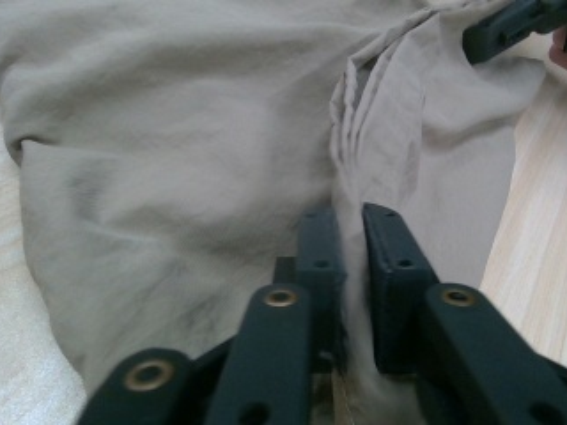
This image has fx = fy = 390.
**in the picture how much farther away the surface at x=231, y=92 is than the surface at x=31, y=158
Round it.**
roughly 6 cm

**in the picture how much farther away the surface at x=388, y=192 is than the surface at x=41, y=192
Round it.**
roughly 5 cm

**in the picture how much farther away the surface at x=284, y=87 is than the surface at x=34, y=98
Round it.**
roughly 6 cm

